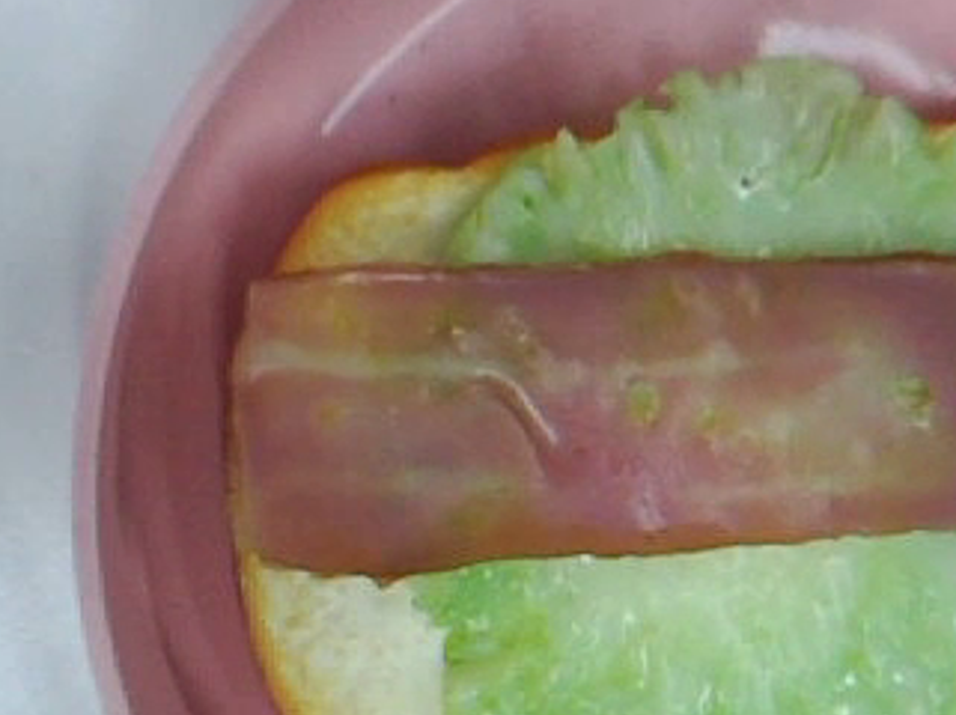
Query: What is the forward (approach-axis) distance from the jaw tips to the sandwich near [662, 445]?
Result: Approx. 9.0 cm.
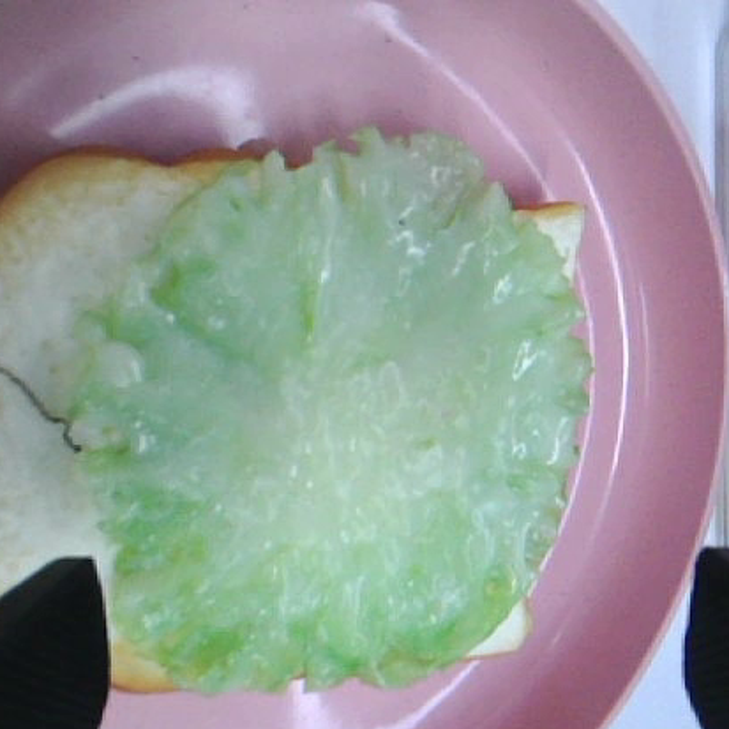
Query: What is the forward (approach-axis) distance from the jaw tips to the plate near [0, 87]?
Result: Approx. 4.6 cm.
